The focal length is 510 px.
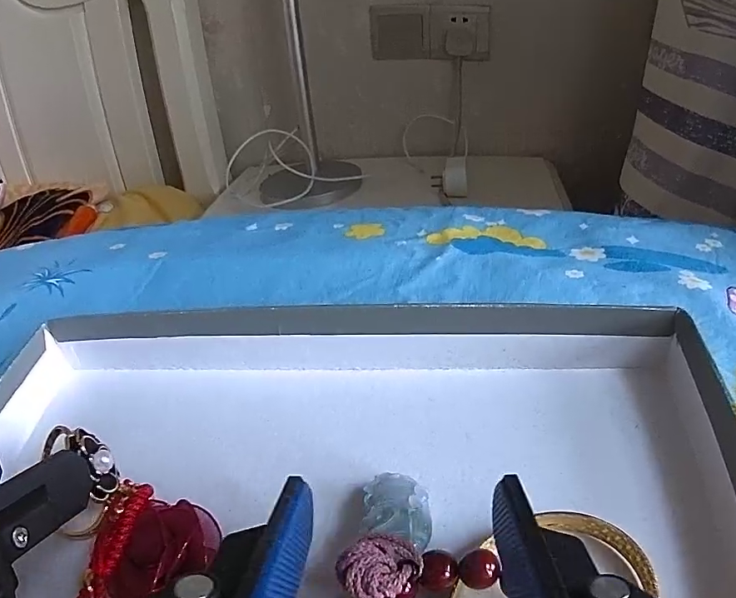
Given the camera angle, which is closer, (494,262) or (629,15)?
(494,262)

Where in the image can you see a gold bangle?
[604, 535]

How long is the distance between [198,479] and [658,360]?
18.9cm

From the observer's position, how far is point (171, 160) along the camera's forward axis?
2.762ft

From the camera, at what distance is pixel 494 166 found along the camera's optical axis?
0.748 m

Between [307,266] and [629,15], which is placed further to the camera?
[629,15]

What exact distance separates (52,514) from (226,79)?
803mm

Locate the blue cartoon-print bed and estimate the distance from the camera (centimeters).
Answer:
(484, 250), 27.6 centimeters

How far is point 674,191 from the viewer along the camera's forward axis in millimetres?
458

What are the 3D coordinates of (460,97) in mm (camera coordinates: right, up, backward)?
(139, 318, -755)

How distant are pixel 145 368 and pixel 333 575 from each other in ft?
0.444

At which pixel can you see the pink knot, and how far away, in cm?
(380,566), 11.0 cm

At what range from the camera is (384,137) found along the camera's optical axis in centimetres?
81.0

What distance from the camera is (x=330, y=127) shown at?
2.663ft

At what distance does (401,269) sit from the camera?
268 mm

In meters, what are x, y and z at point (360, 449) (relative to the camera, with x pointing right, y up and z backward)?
(-0.003, -0.054, -0.179)

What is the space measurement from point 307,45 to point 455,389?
70.9 centimetres

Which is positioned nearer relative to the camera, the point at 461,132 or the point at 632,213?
the point at 632,213

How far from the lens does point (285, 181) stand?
749mm

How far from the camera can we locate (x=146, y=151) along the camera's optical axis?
0.832m

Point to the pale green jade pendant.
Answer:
[397, 512]
